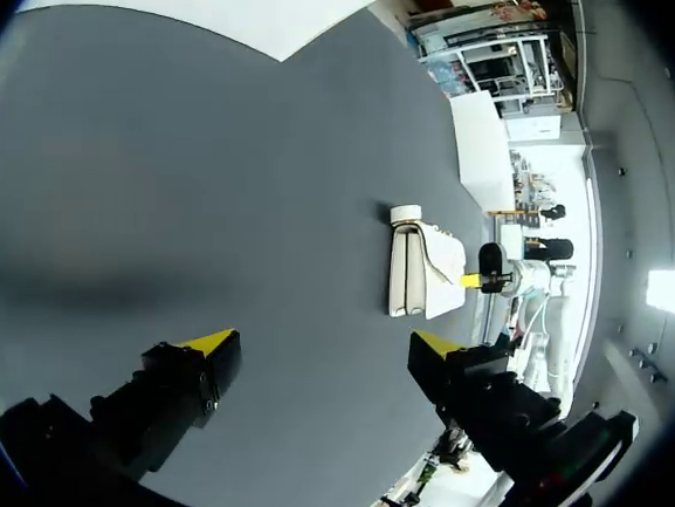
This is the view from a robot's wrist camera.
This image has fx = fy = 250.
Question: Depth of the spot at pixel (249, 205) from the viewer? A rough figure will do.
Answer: about 20 cm

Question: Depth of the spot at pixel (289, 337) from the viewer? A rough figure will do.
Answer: about 24 cm

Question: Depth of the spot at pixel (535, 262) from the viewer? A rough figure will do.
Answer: about 52 cm

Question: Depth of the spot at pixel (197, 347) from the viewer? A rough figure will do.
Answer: about 8 cm

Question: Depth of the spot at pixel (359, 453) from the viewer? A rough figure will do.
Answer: about 35 cm

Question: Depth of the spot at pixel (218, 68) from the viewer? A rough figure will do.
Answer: about 16 cm

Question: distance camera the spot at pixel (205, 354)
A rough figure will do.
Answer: about 8 cm

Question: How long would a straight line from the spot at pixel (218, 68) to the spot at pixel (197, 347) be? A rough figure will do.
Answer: about 23 cm

